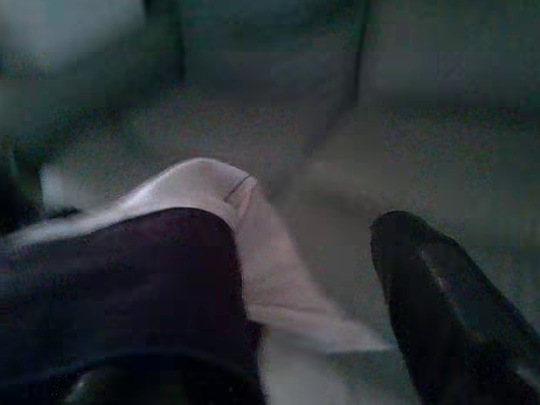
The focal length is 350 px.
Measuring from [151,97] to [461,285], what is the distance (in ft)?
3.00

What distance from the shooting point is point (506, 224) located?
1.463 feet

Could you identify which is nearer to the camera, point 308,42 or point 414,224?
point 414,224

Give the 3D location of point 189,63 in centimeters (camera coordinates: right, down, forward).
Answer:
(-20.2, -35.1, 87.6)

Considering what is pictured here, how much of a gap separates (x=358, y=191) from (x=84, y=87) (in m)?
0.67

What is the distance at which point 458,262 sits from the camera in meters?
0.07

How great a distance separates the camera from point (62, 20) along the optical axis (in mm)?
804

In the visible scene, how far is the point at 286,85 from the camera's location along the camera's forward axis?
2.597 ft

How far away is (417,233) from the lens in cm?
8.0

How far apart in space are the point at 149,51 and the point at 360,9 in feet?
1.71

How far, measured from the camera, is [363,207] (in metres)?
0.52

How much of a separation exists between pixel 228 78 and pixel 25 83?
44.8 centimetres

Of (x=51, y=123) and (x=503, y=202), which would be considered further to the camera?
(x=51, y=123)

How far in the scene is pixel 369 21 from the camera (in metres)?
0.74

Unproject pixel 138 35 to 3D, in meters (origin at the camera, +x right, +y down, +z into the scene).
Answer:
(-0.328, -0.417, 0.865)

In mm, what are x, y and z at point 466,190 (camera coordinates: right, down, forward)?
(280, -17, 494)

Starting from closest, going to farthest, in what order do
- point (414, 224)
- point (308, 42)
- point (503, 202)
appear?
point (414, 224), point (503, 202), point (308, 42)

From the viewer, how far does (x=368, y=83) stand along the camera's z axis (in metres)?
0.75

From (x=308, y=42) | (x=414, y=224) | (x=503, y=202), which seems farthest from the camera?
(x=308, y=42)

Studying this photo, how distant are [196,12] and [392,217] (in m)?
0.87

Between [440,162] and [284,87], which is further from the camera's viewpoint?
[284,87]

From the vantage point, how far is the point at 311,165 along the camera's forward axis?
1.986 feet
